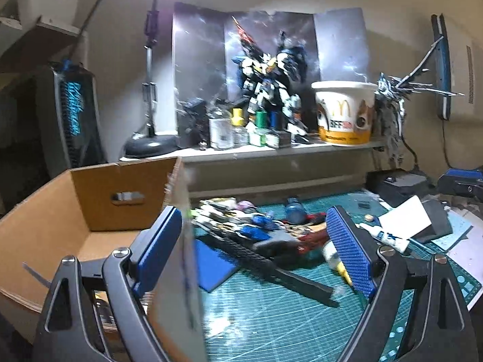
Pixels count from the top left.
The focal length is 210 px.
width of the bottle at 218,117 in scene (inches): 2.0
